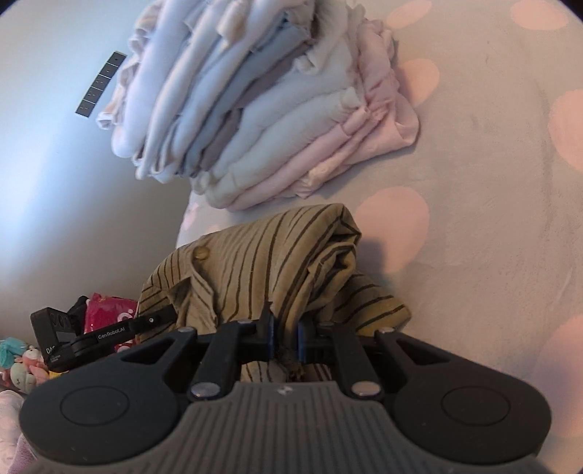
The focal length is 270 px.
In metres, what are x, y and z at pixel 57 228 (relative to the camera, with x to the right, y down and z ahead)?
(-1.145, -0.084, 0.996)

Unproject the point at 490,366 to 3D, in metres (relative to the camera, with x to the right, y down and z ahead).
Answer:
(0.117, 0.070, 0.114)

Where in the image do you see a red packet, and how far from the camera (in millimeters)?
(109,310), 1001 millimeters

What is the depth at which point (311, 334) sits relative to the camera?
0.305 feet

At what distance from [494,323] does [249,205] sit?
0.296 meters

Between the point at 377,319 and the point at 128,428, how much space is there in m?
0.140

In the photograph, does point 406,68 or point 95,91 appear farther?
point 95,91

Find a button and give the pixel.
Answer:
(201, 252)

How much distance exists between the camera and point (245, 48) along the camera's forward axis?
15.2 cm

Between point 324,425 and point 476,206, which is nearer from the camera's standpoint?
point 324,425

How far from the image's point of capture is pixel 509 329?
0.112 metres

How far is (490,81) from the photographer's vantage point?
5.77 inches

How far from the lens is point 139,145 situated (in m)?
0.250

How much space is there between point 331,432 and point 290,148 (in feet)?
0.769

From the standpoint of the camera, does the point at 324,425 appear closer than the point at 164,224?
Yes

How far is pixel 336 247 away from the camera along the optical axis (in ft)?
0.402

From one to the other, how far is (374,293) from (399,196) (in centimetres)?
8.5

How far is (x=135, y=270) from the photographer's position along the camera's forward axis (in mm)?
1253

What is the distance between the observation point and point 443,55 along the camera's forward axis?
0.187 meters
